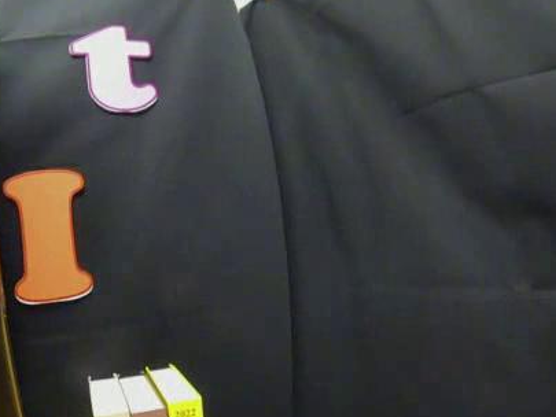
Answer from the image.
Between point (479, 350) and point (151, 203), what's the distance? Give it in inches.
roughly 30.2 in

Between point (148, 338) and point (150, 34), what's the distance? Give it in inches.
roughly 35.4 in

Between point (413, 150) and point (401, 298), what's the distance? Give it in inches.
roughly 13.4 in

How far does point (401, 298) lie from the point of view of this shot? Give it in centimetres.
roughly 87.3 cm

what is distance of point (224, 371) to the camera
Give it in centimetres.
roughly 95.9 cm

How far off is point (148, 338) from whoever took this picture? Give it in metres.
roughly 0.903 m

